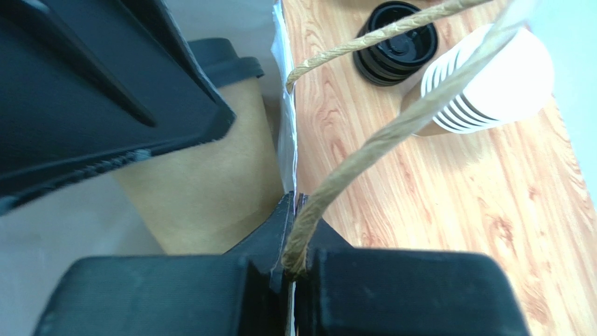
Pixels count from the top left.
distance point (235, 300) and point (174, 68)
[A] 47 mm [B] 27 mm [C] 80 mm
C
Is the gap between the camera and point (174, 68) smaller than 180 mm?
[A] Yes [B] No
A
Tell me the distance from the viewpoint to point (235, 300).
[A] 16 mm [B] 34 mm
B
